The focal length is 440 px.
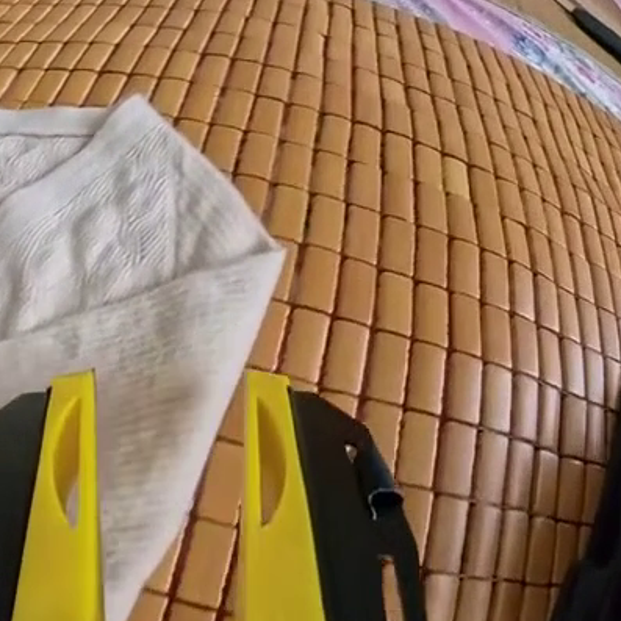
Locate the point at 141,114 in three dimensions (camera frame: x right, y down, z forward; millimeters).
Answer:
(-99, -127, 252)

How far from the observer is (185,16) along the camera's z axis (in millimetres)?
333

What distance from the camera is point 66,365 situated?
0.18m

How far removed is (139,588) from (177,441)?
0.224 feet

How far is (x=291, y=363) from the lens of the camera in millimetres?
220

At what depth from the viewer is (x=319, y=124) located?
0.30 metres

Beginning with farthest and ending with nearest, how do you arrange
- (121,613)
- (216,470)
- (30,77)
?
(30,77)
(216,470)
(121,613)

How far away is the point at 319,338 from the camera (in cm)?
23.0

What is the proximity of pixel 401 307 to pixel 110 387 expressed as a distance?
6.42 inches

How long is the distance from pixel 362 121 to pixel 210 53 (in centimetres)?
12.6

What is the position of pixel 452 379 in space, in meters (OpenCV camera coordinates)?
(0.081, 0.036, 0.244)

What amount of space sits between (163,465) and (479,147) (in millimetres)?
327

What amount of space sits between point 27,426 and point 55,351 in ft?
0.40

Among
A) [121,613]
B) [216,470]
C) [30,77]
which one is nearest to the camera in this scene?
[121,613]

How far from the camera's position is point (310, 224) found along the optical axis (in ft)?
0.85

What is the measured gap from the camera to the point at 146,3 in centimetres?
33.8

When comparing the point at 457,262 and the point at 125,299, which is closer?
the point at 125,299

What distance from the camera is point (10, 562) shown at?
0.166 feet

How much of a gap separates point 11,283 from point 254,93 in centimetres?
21.3

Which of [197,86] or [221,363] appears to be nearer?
[221,363]

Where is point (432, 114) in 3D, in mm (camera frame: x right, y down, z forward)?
(105, -156, 344)

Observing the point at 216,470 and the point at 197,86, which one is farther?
the point at 197,86

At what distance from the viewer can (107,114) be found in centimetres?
25.6
